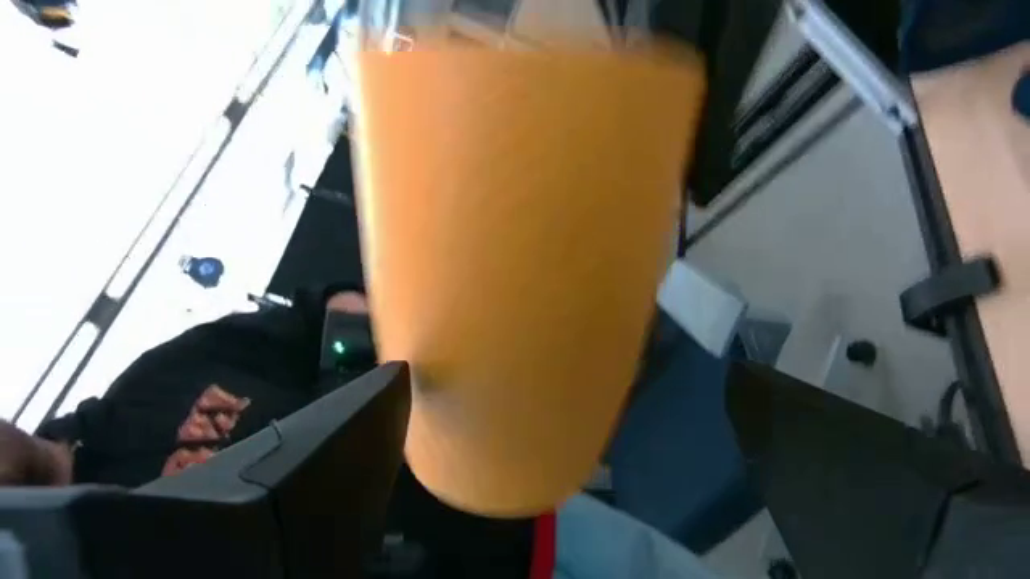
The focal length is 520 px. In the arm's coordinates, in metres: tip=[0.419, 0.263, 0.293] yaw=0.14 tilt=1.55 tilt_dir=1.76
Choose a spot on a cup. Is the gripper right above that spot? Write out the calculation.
Cup: pixel (507, 242)
Where the gripper would land: (566, 382)
Offset right in the picture ≈ 0.025 m, after correcting for the viewing angle (in raw pixels, the point is left of the landing spot)
Offset up in the picture ≈ -0.002 m
Picture right, in the arm's axes = (cos(yaw), sin(yaw)) = (cos(0.14), sin(0.14)) = (0.990, 0.140)
Picture up, in the arm's axes = (-sin(yaw), cos(yaw)) = (-0.140, 0.990)
Move = offset right × picture right + offset up × picture up = 0.025 × (0.990, 0.140) + (-0.002) × (-0.140, 0.990) = (0.025, 0.002) m
New position = tip + move = (0.419, 0.263) + (0.025, 0.002) = (0.444, 0.265) m
Length of the move = √(0.025² + 0.002²) = 0.025 m
Lined up (within 0.02 m)? 0.025 ≥ 0.02, so no
